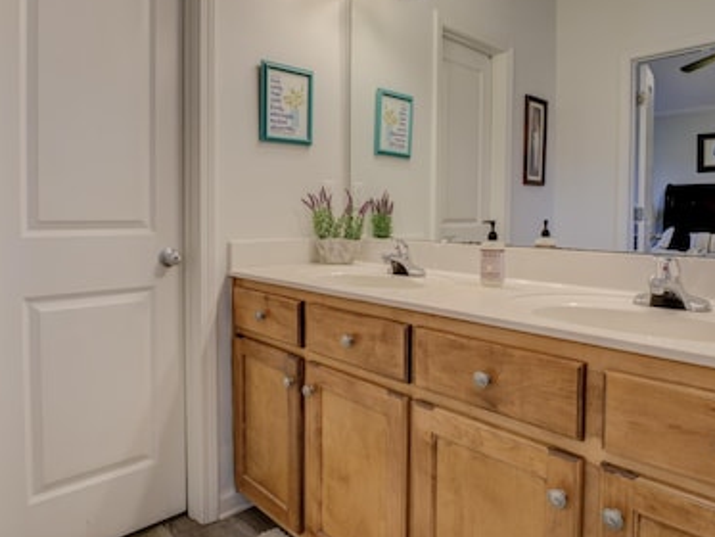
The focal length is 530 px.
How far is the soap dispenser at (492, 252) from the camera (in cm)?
156.3
